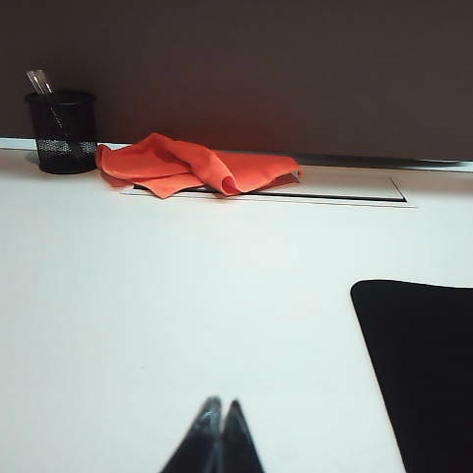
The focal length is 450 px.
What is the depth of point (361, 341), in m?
0.359
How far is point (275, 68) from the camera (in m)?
0.648
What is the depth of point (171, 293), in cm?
40.2
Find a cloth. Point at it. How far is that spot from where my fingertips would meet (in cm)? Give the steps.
Where the fingertips would meet: pixel (223, 416), depth ≈ 9.5 cm
Cloth: pixel (191, 166), depth ≈ 64.1 cm
Ahead = object depth - fingertip depth = 64.1 - 9.5 = 54.6 cm
Right of the fingertips ≈ -10.0 cm
Down from the fingertips ≈ -14.1 cm
Distance = sqrt(ahead^2 + right^2 + down^2) = sqrt(54.6^2 + (-10.0)^2 + (-14.1)^2) = 57.3 cm
